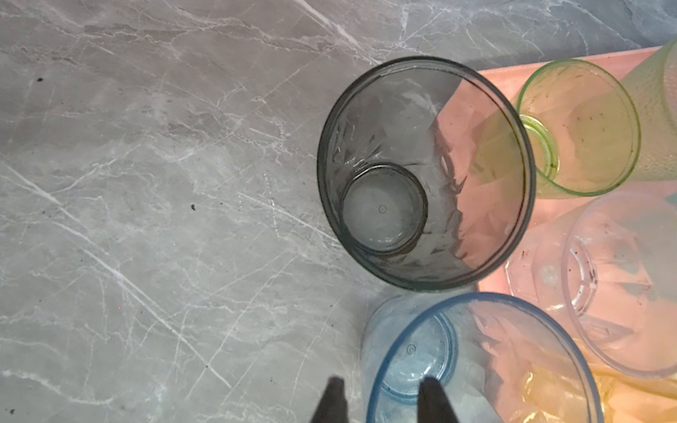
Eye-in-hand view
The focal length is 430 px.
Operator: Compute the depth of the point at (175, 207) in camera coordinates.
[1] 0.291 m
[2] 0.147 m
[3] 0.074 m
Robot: 1
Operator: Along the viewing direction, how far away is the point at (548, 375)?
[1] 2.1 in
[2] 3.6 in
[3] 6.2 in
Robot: 3
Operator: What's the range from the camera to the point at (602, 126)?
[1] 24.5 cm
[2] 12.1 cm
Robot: 1
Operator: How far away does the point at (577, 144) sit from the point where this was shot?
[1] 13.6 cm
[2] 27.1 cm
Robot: 2
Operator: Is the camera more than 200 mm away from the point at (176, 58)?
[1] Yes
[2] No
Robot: 1
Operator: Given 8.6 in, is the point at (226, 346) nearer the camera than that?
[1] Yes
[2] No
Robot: 2
